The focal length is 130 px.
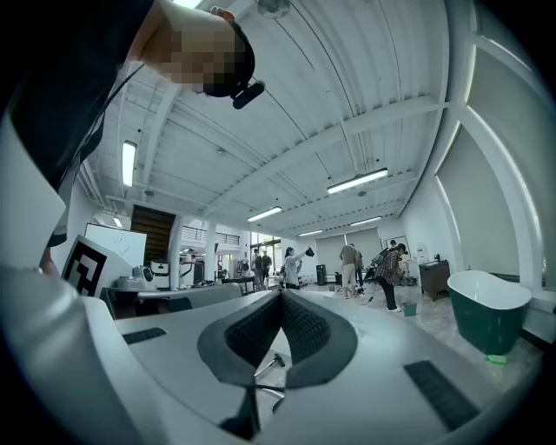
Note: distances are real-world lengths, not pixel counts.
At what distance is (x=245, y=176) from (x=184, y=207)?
7.273 feet

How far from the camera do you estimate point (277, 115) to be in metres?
1.38

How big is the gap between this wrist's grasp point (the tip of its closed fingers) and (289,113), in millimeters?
1915

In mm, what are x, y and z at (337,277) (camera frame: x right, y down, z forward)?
(2881, 2628, 5949)

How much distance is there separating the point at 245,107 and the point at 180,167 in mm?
1662

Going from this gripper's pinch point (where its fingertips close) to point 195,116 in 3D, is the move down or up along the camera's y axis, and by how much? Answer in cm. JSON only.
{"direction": "up", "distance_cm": 141.7}

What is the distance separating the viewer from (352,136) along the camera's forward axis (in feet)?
5.38

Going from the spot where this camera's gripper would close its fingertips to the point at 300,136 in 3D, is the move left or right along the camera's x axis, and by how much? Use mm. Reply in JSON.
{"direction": "right", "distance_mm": 312}

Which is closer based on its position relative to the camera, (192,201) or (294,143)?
(294,143)

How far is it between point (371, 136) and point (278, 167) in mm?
1598

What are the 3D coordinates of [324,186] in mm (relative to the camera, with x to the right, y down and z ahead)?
(1084, -916, 2997)

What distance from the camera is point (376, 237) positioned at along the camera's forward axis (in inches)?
195.67

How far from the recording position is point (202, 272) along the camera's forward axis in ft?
12.11

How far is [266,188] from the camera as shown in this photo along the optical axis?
296.1cm

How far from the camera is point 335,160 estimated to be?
2.16 meters

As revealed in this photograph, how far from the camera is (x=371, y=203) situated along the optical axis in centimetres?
399.8

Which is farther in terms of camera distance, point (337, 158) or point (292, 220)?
point (292, 220)

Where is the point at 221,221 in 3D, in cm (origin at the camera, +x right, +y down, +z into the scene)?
(-195.3, -11.4, 420.7)

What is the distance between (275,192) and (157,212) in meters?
3.90

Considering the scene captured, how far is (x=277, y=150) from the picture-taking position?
6.465 feet

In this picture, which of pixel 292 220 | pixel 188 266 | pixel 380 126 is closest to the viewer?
pixel 380 126

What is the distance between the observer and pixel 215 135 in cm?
154.8

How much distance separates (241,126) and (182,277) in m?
4.15

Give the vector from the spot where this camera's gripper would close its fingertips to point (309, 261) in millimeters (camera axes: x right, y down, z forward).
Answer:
(1607, 1872, 6580)

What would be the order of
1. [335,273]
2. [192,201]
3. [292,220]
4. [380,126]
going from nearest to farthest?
[380,126], [192,201], [292,220], [335,273]

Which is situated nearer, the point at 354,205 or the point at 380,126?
the point at 380,126

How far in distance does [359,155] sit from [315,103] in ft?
4.19
